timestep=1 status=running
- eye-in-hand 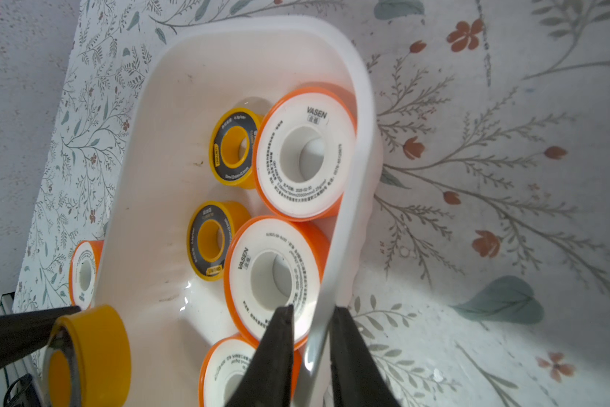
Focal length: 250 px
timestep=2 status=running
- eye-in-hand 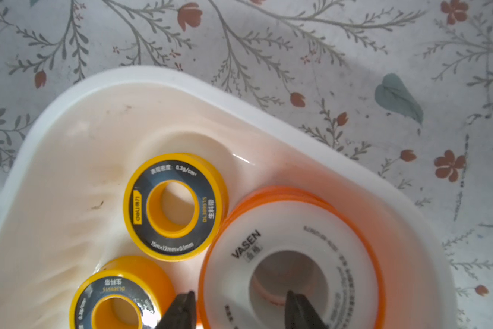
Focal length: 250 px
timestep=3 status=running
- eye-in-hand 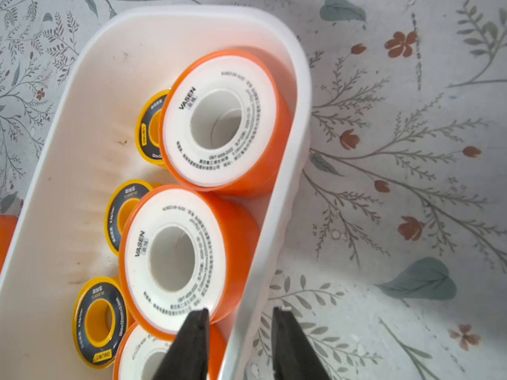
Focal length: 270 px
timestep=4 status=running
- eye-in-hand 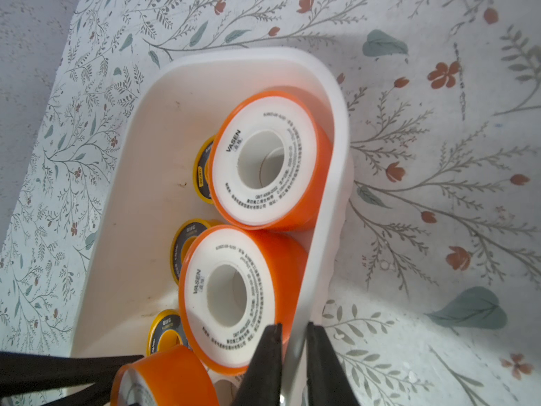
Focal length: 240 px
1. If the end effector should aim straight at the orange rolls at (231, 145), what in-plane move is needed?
Move the gripper 38 mm to the left and 55 mm up.
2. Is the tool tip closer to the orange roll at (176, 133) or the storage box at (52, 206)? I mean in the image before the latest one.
The orange roll.
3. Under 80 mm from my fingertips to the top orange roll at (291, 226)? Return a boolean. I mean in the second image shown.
true
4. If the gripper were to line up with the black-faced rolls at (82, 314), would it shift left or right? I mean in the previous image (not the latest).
For the black-faced rolls at (82, 314), it's left.
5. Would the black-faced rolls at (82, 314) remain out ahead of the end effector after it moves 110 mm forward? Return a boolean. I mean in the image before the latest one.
false
